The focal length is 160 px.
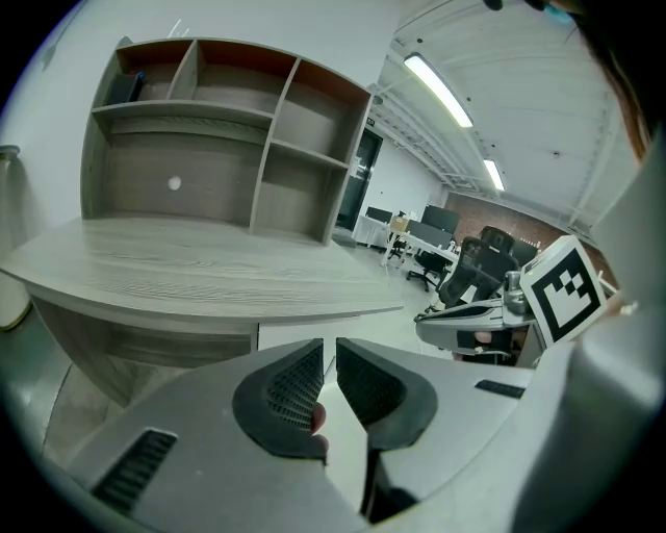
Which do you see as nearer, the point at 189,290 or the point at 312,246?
the point at 189,290

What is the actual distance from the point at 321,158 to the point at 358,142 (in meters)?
0.143

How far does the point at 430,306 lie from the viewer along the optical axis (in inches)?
69.58

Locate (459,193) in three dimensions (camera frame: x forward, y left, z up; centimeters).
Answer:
(416.3, -426.8, 241.1)

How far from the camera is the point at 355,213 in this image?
3788mm

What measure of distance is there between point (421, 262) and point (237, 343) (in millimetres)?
2901

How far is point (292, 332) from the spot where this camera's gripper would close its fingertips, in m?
0.170

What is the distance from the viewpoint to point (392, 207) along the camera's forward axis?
3.957m

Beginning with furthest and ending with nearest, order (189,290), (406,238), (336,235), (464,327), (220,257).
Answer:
1. (336,235)
2. (406,238)
3. (220,257)
4. (189,290)
5. (464,327)

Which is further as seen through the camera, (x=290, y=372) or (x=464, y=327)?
(x=464, y=327)

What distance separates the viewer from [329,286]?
30.1cm

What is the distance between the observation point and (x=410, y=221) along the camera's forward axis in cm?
245.0

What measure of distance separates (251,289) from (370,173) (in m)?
3.984

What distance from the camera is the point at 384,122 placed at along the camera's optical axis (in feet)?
8.261

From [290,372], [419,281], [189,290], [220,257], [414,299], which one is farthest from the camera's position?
[419,281]

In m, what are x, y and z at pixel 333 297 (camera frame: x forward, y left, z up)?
(0.273, -0.003, -0.057)

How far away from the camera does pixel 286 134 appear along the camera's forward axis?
0.426 m

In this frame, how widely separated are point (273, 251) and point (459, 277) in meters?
1.564

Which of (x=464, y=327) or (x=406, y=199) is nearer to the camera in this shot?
(x=464, y=327)

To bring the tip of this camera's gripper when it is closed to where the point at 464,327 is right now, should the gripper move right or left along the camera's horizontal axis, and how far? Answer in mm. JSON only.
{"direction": "right", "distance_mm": 116}

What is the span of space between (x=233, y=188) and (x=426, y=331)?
0.615m

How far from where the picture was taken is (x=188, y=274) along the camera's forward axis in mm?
196

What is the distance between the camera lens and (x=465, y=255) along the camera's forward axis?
1136 mm

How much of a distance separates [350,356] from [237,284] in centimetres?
20.4

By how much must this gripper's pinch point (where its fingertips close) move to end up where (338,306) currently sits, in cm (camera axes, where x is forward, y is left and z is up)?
(14.2, -0.3, -1.5)

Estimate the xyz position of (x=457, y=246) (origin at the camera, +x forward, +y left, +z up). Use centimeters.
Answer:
(191.0, -180.1, 27.0)

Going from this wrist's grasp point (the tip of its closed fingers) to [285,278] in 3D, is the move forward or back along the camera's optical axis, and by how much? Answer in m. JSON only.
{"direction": "forward", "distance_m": 0.171}
